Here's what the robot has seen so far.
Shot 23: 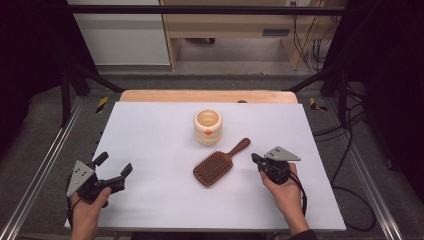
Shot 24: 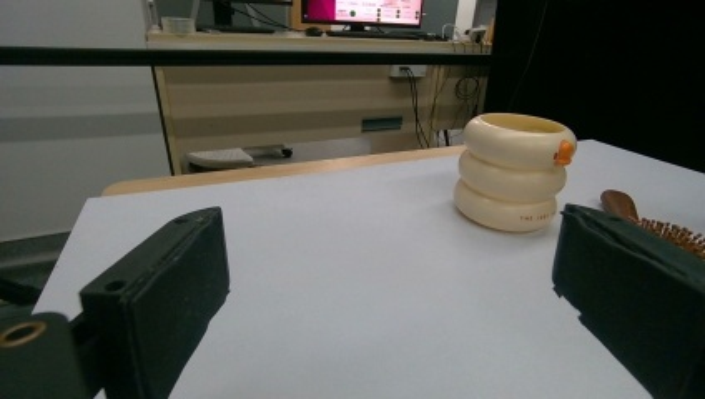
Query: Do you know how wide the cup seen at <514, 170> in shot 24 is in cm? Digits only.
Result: 10.0
